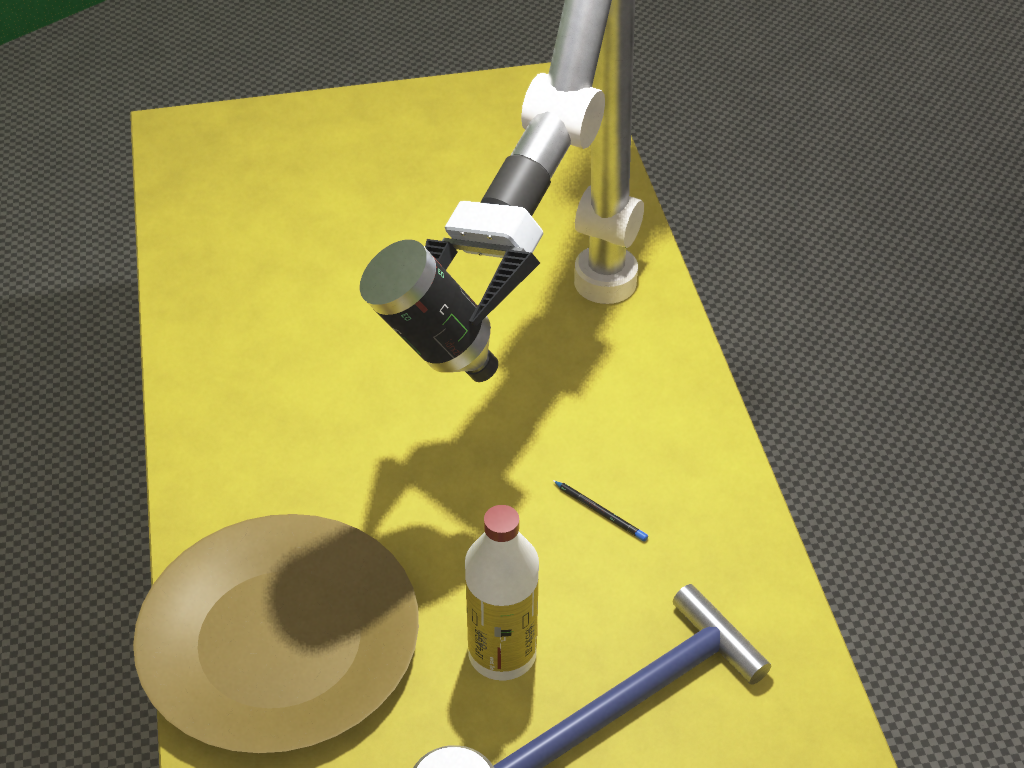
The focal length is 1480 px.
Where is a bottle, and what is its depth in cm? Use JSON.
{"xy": [502, 597], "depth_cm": 128.1}
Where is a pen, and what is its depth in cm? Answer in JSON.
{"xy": [602, 511], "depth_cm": 150.6}
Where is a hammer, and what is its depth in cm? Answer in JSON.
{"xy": [649, 680], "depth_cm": 135.0}
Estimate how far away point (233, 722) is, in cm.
133.4
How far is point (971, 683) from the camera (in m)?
2.318
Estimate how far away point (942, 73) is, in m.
3.438
